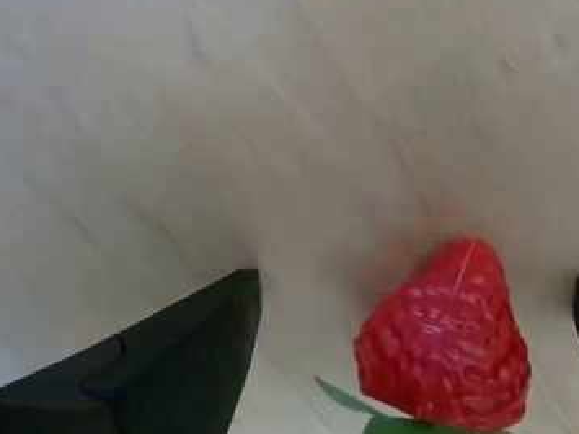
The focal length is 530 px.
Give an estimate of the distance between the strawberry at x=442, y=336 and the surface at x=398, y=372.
Approx. 1.0 cm.
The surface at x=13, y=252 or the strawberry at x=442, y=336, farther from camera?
The surface at x=13, y=252.
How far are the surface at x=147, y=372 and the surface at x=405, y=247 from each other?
Approx. 5.2 cm.
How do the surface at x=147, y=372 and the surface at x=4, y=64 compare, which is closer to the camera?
The surface at x=147, y=372.
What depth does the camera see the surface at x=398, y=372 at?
Approx. 9.2 cm.
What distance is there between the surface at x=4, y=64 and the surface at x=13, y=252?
Approx. 3.6 cm.
